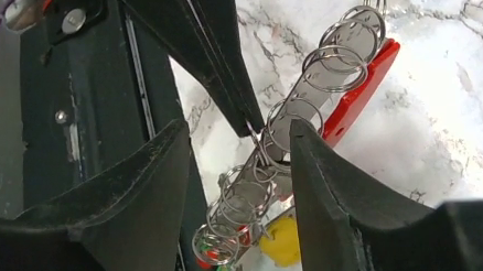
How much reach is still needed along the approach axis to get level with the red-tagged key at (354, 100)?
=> 4.7 cm
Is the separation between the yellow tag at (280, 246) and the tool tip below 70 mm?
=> no
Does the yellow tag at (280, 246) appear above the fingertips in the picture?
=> no
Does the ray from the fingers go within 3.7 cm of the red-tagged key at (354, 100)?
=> no
